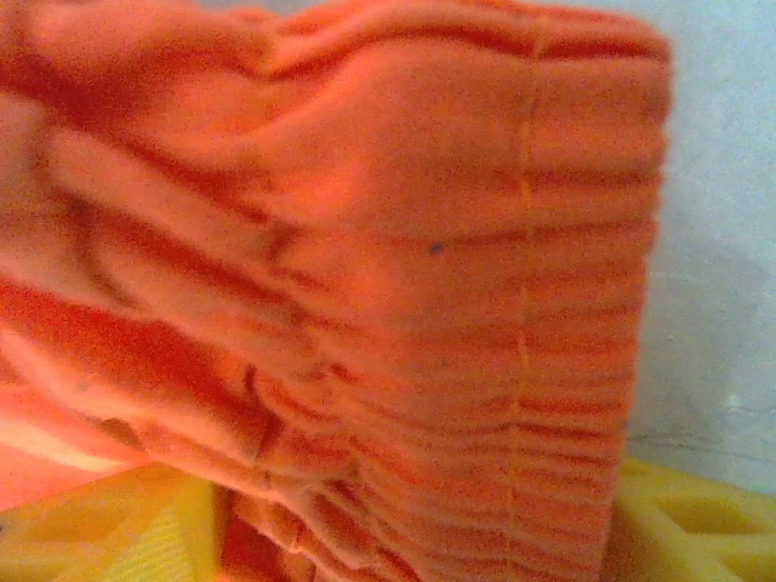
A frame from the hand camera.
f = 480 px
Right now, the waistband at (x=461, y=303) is 50 mm from the gripper tips.
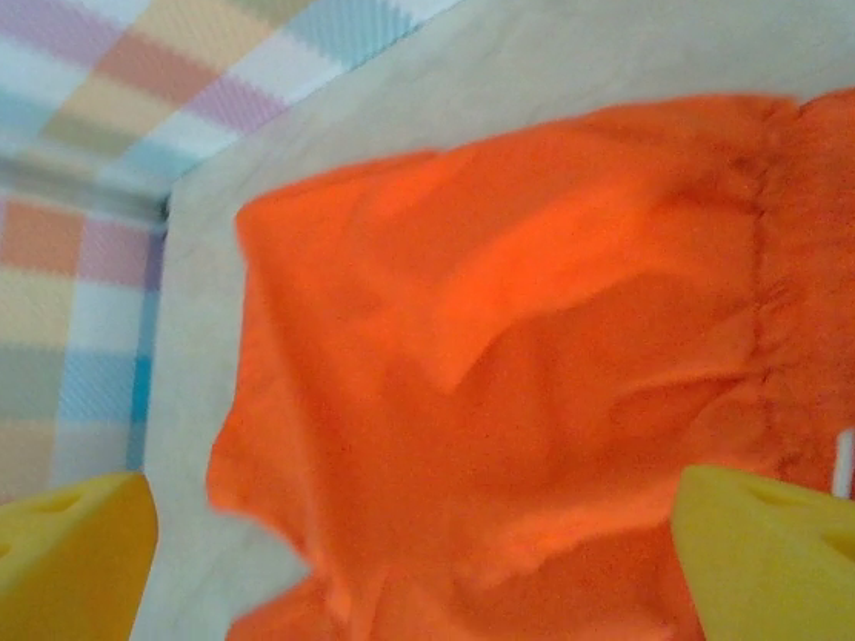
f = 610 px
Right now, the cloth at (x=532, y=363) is 249 mm from the gripper tips.
